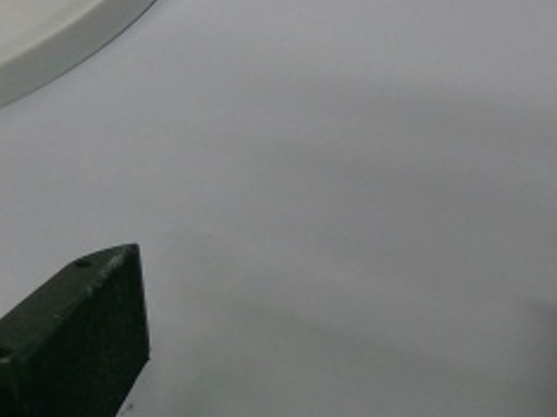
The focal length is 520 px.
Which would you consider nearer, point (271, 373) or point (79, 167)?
point (271, 373)

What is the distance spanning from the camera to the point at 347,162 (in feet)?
0.415

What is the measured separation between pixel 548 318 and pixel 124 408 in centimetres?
8.6

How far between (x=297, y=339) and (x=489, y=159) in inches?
2.47

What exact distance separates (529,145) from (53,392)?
0.112m

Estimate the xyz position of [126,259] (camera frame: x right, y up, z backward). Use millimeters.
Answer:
(-24, -8, -86)

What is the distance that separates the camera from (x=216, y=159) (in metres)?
0.133

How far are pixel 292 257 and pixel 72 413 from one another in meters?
0.058

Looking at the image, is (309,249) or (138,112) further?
(138,112)

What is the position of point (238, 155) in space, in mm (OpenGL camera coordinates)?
(-10, 13, -133)

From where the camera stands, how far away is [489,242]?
109 millimetres

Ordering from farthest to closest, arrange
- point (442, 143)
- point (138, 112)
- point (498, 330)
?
1. point (138, 112)
2. point (442, 143)
3. point (498, 330)

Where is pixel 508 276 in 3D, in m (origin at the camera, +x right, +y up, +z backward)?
(0.048, -0.014, -0.104)

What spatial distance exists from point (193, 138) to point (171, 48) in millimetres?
37

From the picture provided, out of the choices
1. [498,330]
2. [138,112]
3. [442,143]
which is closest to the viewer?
[498,330]

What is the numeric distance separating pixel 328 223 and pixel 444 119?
0.042 meters

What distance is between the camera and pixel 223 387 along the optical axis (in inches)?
3.99

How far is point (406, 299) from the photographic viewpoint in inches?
4.14

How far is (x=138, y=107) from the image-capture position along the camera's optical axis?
0.482 feet

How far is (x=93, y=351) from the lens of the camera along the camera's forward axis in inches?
2.91

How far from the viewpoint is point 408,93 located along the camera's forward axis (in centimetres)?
13.5

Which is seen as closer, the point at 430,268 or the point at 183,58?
the point at 430,268

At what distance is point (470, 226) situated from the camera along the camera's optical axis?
11.2 centimetres
